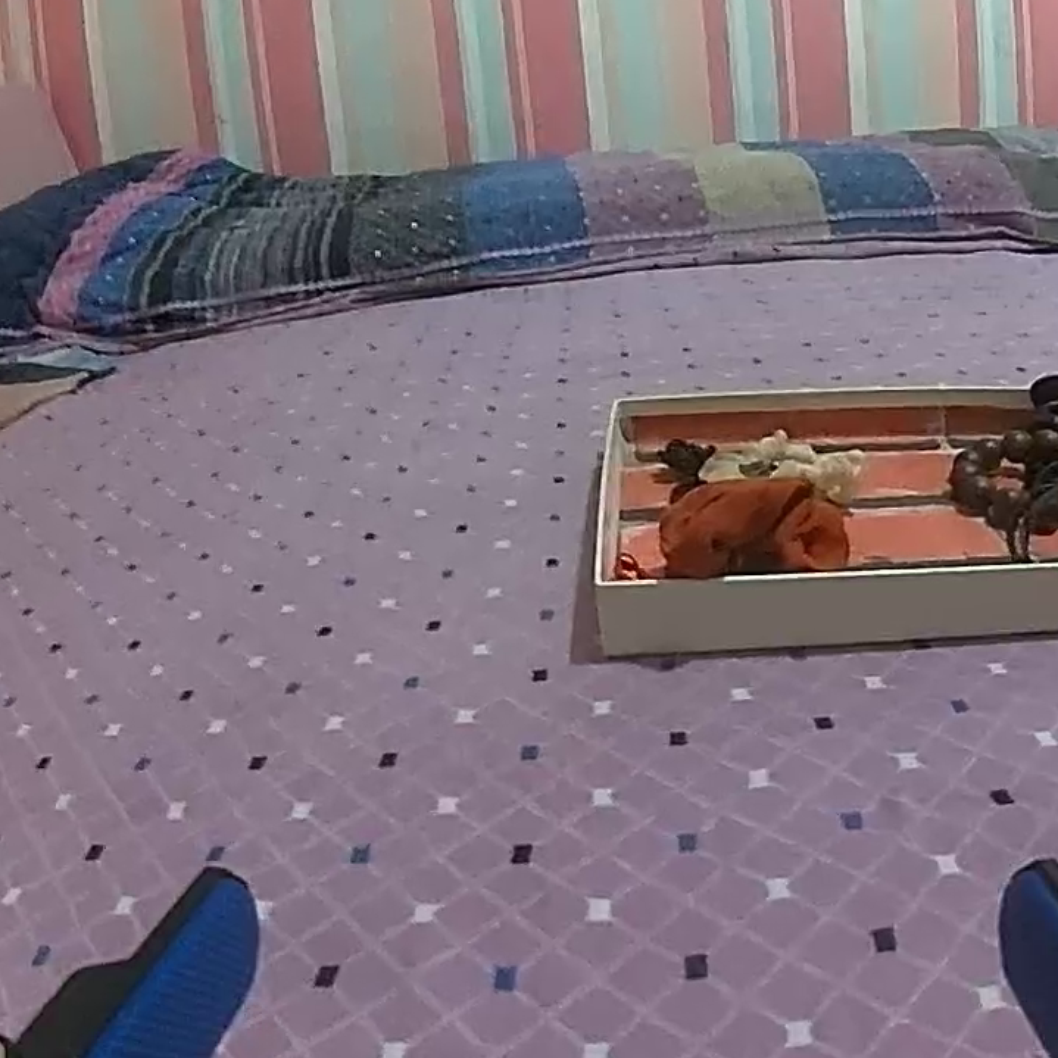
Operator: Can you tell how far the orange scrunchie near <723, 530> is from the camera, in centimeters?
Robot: Close to 35.1 cm.
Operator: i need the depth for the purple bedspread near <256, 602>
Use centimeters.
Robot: I'd estimate 44.5 cm.
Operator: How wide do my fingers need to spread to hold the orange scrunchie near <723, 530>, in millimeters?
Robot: Around 39 mm across.
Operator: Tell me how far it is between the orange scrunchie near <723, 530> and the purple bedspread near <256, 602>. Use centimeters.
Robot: About 24.9 cm.
